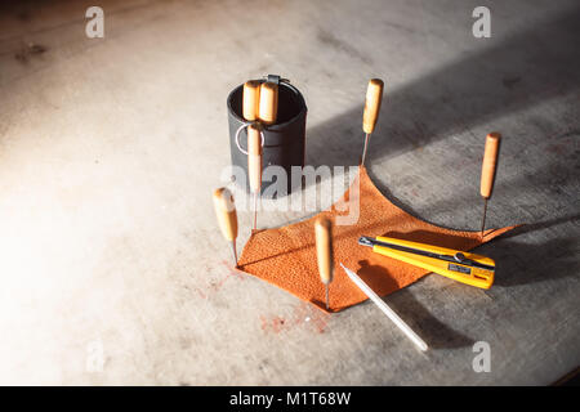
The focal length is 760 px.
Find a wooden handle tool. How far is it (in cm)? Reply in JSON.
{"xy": [254, 164], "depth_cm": 87.2}
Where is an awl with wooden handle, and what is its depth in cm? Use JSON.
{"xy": [489, 171], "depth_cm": 84.6}
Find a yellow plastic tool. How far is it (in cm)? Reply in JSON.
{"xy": [437, 259], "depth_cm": 88.2}
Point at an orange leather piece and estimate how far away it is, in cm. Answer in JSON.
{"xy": [373, 268], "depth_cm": 90.3}
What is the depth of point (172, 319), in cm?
86.4
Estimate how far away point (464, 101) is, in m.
1.171
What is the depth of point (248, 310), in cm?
87.0
